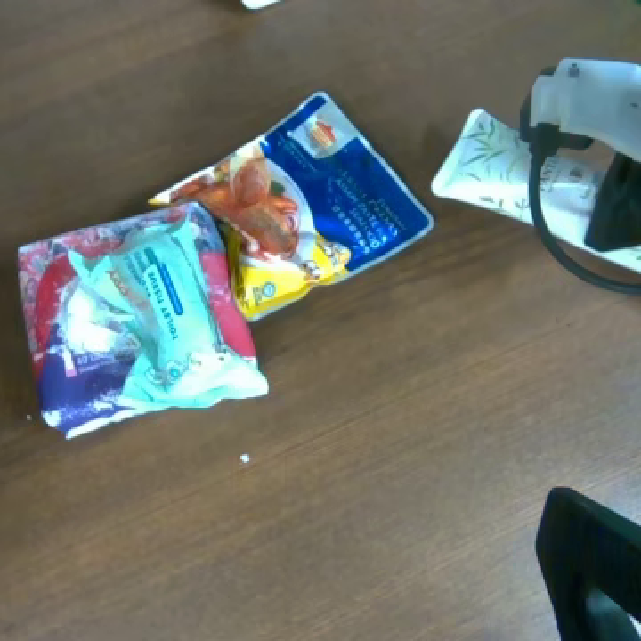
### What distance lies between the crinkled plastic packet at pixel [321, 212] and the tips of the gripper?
341 mm

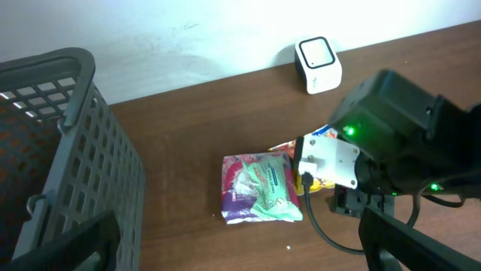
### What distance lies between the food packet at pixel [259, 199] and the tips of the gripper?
317 mm

